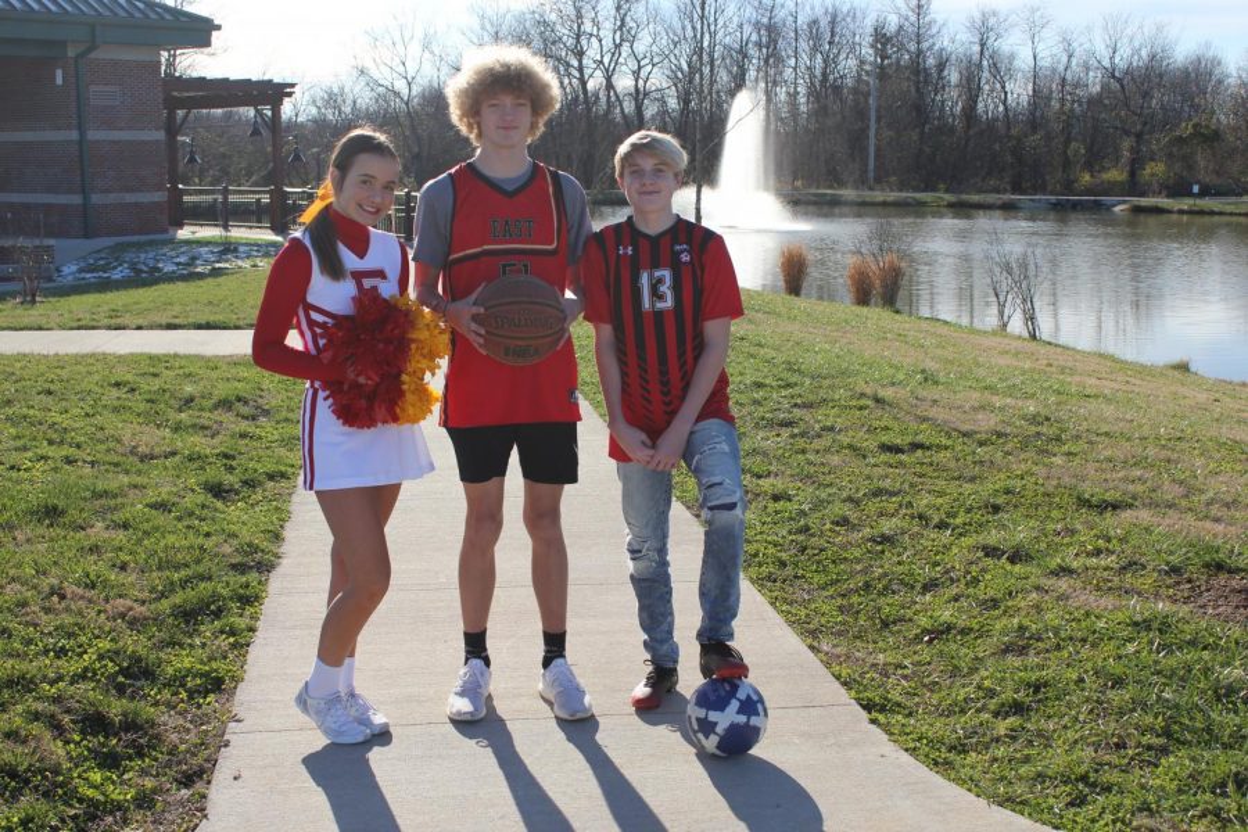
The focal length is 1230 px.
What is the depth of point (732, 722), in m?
3.746
